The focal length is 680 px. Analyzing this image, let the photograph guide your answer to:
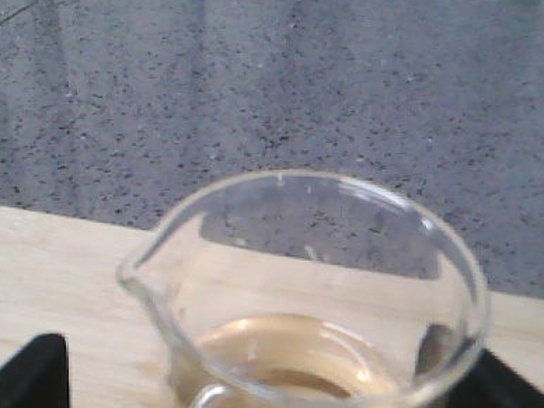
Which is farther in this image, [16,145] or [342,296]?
[16,145]

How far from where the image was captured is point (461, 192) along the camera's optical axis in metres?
0.259

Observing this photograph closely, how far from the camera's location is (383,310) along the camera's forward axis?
0.121 m

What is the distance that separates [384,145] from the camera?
0.926 ft

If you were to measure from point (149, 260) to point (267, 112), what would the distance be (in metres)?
0.199

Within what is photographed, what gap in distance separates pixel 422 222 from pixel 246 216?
3.4 cm

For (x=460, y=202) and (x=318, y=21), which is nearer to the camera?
(x=460, y=202)

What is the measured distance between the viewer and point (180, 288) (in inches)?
4.39

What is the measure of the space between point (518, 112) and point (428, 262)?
0.215 meters

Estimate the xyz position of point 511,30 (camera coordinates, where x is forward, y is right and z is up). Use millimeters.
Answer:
(396, 136, 99)

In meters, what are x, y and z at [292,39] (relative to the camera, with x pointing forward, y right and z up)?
(0.365, 0.011, 0.087)

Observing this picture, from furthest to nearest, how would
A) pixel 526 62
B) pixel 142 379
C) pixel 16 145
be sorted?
pixel 526 62, pixel 16 145, pixel 142 379

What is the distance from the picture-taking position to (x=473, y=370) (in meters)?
0.099

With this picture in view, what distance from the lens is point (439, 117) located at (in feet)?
1.004

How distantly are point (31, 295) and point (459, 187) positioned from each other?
0.161 metres

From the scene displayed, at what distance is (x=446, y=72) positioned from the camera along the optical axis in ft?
1.133

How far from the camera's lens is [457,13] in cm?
41.3

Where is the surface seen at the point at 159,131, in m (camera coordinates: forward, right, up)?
(0.278, -0.046, 0.030)

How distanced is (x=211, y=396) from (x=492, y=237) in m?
0.163

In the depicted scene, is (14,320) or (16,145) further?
(16,145)

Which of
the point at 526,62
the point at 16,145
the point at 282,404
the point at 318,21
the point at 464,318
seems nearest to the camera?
the point at 282,404

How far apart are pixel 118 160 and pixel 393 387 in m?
0.168

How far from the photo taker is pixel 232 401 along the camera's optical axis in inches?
3.78
